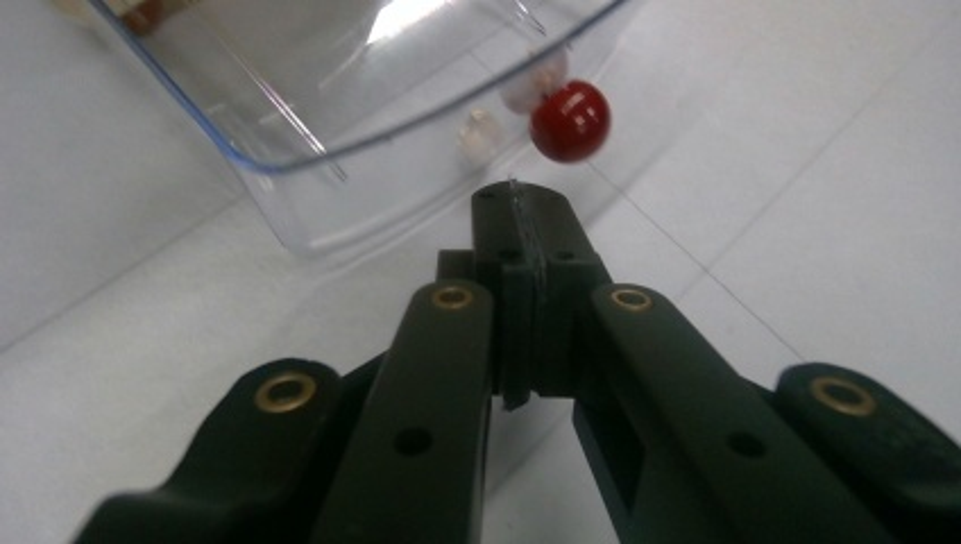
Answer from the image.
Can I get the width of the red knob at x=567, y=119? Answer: 0.017 metres
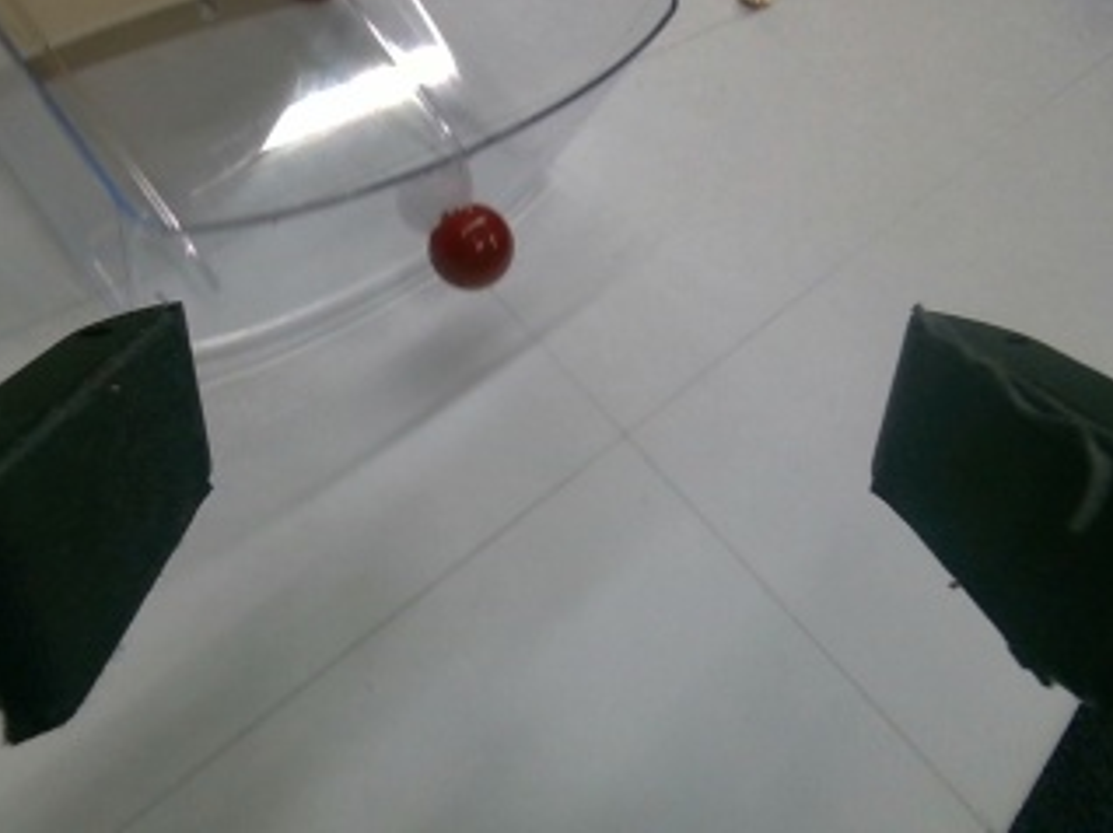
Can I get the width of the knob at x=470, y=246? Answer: 0.017 metres
